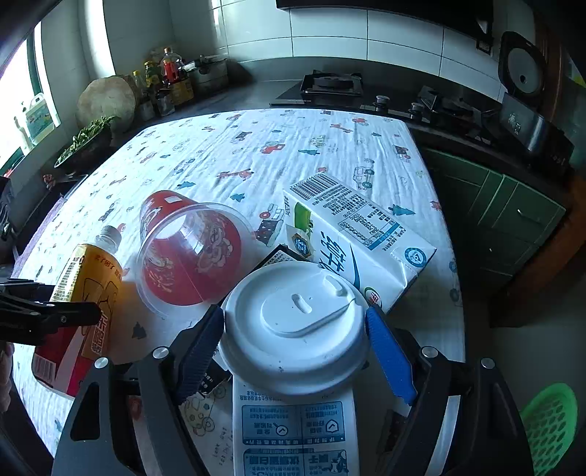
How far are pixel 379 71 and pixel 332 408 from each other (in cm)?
107.5

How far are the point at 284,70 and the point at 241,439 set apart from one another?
115.3 cm

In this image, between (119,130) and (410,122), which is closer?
(410,122)

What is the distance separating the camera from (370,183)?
0.26m

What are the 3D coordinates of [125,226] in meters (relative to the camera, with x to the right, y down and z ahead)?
(-0.231, -0.031, 0.250)

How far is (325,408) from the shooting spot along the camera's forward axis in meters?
0.09

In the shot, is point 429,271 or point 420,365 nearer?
point 420,365

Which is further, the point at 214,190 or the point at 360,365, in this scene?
the point at 214,190

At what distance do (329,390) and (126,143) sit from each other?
2.593ft

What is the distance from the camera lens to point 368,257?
0.396 feet

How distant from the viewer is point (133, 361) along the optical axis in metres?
0.14

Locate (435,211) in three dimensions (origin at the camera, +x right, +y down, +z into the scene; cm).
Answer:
(17.0, -4.4, 22.7)

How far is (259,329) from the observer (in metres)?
0.11

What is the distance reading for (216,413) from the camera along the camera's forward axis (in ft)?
0.40

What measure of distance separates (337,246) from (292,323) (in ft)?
0.18

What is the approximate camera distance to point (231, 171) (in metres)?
0.30

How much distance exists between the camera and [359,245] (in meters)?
0.12

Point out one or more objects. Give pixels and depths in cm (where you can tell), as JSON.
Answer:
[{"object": "small dark box", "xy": [278, 256]}, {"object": "white cup lid", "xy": [296, 322], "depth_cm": 11.1}, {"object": "stove", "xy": [329, 84], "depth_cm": 59.6}, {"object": "white milk carton", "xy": [293, 424], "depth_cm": 8.9}, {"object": "green mesh basket", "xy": [549, 420]}]
